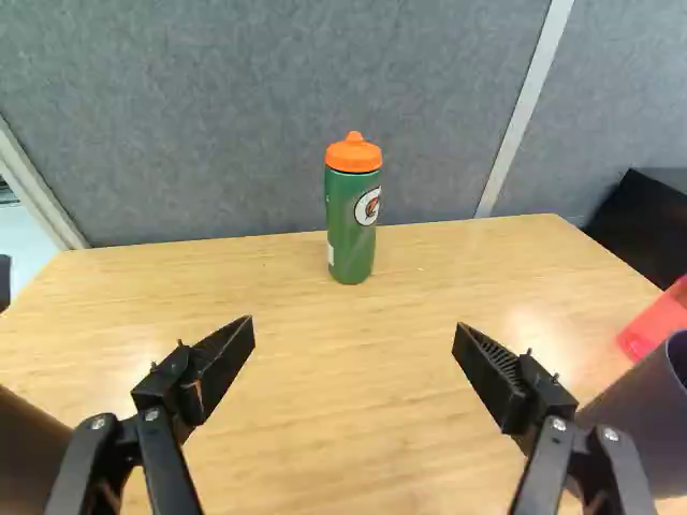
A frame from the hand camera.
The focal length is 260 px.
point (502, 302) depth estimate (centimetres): 39.9
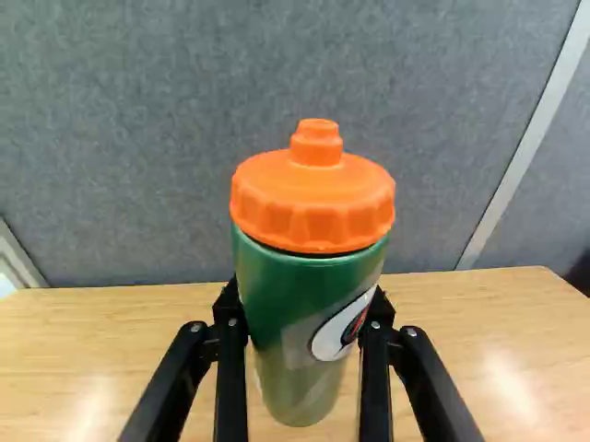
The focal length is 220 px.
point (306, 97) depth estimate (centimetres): 28.5
